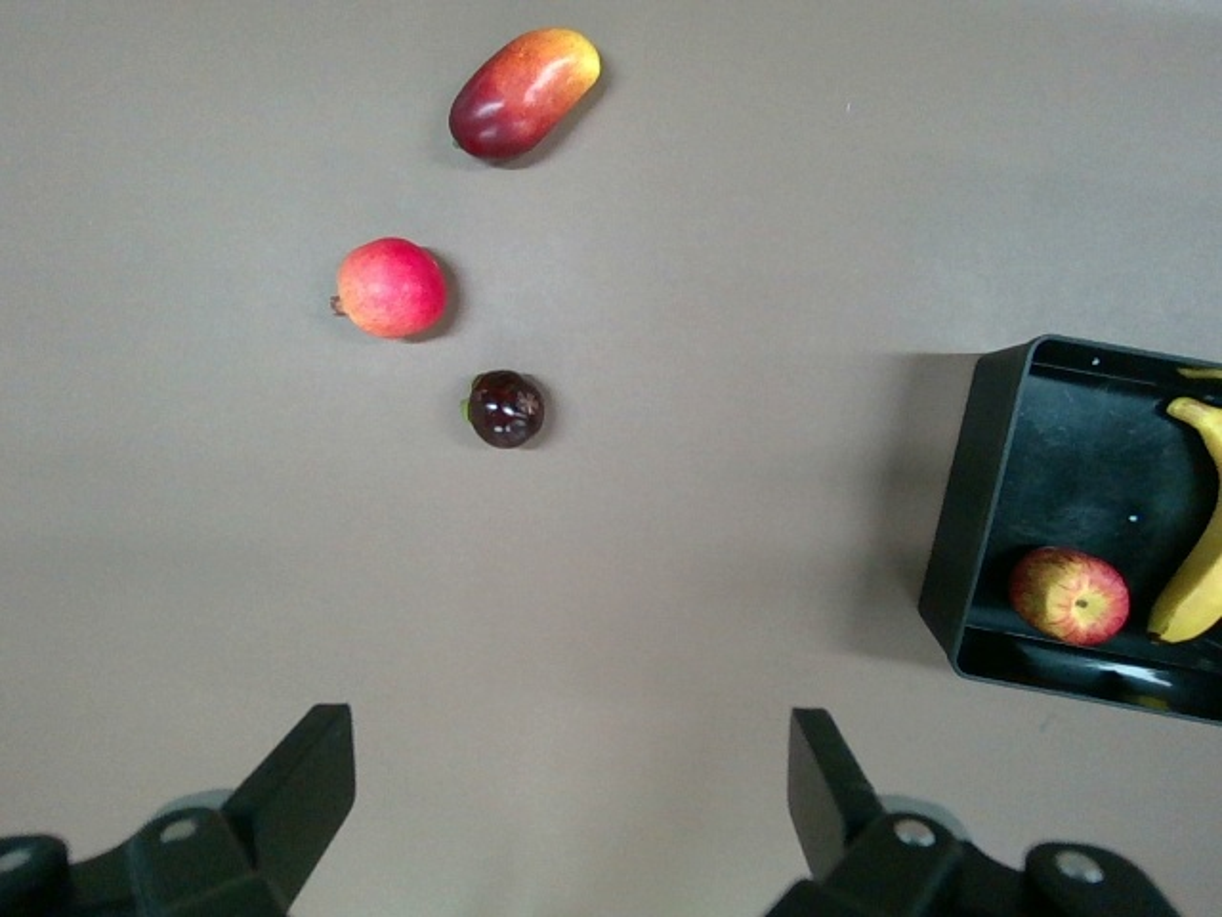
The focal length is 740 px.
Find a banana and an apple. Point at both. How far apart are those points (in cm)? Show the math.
Banana: pixel (1194, 554), depth ≈ 57.9 cm
Apple: pixel (1072, 595), depth ≈ 53.7 cm
Difference across the image ≈ 12.6 cm
Depth difference = 57.9 − 53.7 = 4.2 cm
Distance = √(difference across the image² + depth difference²) = √(12.6² + 4.2²) = 13.3 cm
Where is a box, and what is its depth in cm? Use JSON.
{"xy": [970, 516], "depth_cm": 52.9}
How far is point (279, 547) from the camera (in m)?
0.642
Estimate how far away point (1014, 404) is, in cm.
48.6
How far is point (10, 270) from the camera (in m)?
0.623
